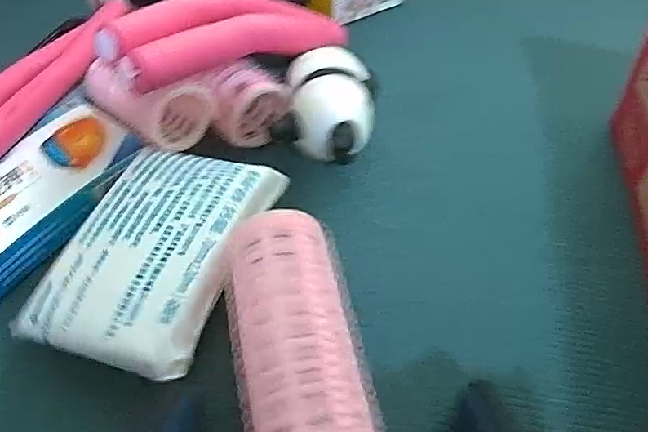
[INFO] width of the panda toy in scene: 2.9 cm
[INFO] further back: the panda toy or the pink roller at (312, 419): the panda toy
